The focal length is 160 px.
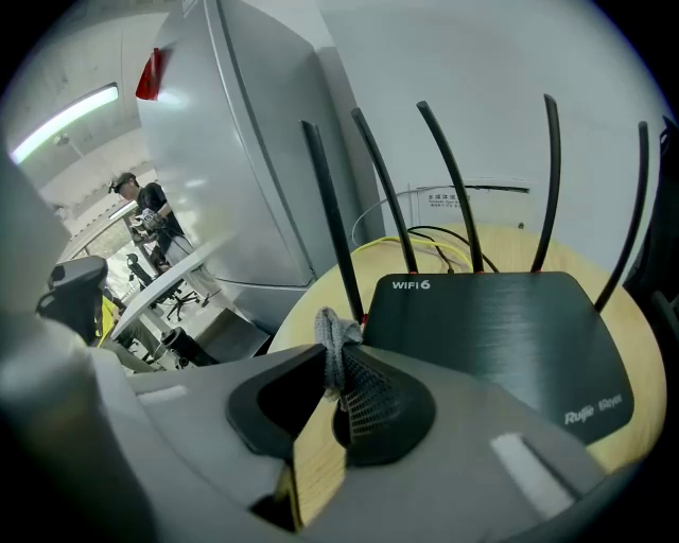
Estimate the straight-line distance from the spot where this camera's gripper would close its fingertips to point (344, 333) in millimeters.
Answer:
13

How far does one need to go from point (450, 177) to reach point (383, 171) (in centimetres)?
30.1

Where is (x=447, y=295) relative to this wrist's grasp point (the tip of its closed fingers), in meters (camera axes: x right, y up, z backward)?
(0.106, 0.027, -0.023)

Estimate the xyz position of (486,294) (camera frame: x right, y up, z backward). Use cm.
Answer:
(13.3, -2.5, -11.3)

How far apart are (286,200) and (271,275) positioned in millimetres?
167

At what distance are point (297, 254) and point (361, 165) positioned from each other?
0.469 metres

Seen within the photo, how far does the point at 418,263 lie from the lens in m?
0.244

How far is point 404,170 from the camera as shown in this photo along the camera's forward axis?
0.349 m

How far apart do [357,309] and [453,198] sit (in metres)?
0.359

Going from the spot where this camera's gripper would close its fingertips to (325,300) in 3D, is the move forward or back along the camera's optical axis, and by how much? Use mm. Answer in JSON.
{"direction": "forward", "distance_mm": 129}

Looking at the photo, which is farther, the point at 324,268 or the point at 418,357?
the point at 324,268

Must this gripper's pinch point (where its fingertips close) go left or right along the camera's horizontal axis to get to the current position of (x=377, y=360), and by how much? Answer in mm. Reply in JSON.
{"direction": "right", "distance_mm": 28}

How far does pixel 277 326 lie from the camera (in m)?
0.511

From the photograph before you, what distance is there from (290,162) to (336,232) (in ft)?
0.879

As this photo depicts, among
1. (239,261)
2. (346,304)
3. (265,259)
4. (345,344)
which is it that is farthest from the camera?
(239,261)

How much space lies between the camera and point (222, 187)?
0.246 metres

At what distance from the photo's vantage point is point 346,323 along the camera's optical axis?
111mm

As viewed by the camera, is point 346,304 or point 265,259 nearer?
point 346,304

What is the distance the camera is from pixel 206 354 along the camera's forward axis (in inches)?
15.29

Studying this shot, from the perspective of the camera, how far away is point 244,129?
182 mm

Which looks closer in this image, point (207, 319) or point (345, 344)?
point (345, 344)

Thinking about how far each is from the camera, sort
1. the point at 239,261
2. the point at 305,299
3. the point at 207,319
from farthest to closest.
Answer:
the point at 207,319 → the point at 239,261 → the point at 305,299

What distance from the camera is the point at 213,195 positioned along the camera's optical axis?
0.268 meters

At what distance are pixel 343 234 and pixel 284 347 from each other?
0.153 metres

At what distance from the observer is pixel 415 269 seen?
0.577ft

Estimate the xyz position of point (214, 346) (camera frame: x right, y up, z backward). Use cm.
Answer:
(-46.9, -30.1, -48.2)

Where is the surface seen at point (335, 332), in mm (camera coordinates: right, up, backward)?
(-2, -45, -105)
